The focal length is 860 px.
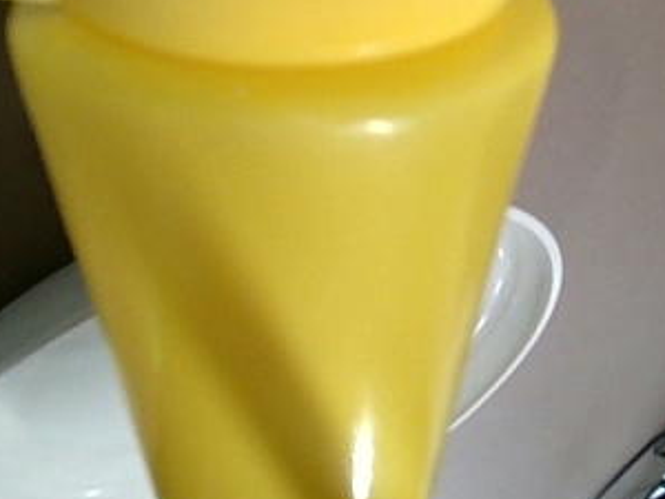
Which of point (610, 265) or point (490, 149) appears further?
point (610, 265)

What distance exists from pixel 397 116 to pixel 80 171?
31mm

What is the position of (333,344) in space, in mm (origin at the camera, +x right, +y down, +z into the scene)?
(0, 9, 86)

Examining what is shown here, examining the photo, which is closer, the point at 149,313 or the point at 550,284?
the point at 149,313

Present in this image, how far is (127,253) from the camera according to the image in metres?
0.085

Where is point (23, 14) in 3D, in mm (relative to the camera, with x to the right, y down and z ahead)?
(-30, -23, 84)

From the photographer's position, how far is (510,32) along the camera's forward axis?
0.097 m

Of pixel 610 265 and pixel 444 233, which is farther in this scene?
pixel 610 265

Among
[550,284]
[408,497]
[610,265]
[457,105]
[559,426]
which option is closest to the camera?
[457,105]

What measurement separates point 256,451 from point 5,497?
0.583 feet

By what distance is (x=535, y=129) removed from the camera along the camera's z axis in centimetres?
23.9

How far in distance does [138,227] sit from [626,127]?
215mm

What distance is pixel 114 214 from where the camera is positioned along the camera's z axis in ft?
0.273

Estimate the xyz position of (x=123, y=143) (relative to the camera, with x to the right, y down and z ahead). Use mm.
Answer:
(-19, -10, 78)

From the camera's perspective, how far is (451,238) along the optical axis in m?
0.091

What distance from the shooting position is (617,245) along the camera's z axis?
33.7 centimetres

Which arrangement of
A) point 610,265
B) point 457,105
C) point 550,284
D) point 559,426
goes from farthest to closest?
point 559,426, point 610,265, point 550,284, point 457,105

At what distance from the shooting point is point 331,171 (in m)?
0.077

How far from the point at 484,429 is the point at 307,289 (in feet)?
1.249

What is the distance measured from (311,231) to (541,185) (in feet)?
0.654

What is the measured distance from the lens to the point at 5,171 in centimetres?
15.9

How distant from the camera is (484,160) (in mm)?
92

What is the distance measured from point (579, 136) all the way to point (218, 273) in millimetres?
195
